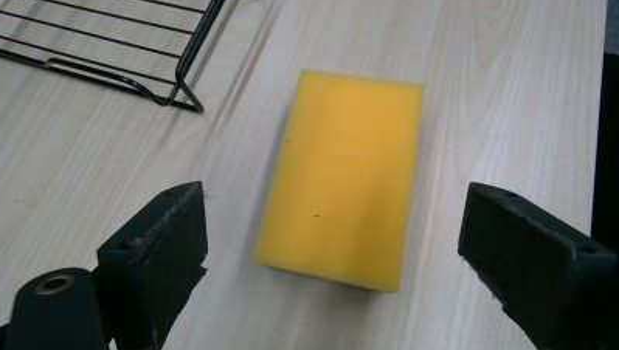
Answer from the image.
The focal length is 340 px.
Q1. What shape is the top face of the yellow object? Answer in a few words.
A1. A rectangle

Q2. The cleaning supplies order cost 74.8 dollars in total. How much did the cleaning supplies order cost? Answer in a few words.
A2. 74.8 dollars

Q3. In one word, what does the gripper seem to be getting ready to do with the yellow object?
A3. Grasping

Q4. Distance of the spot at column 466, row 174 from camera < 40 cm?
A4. Yes

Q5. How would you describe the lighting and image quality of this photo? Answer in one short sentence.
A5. The lighting is soft and even, but the image is slightly grainy.

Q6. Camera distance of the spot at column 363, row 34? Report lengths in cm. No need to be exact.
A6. Roughly 24 cm

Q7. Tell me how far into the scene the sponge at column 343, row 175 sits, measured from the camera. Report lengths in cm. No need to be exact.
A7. Roughly 17 cm

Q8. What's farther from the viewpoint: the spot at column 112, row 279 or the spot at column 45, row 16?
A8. The spot at column 45, row 16

